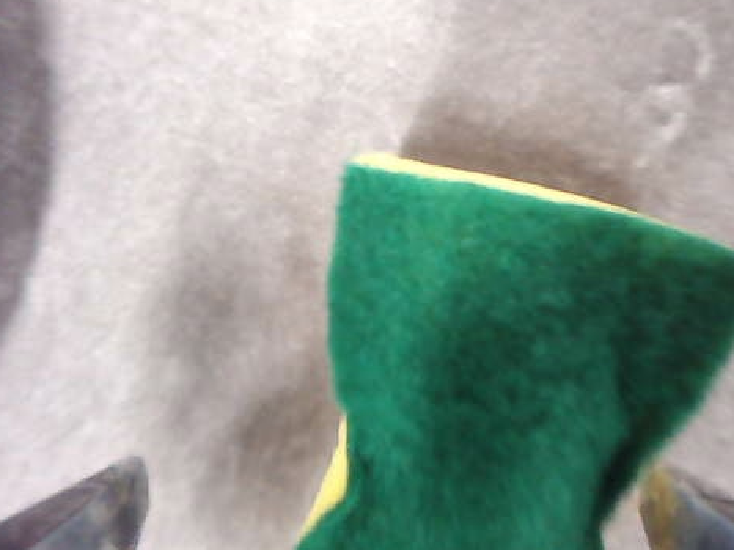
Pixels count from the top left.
> What planar move lines the claw up with the sponge, no forward motion?
right 20 mm, up 34 mm
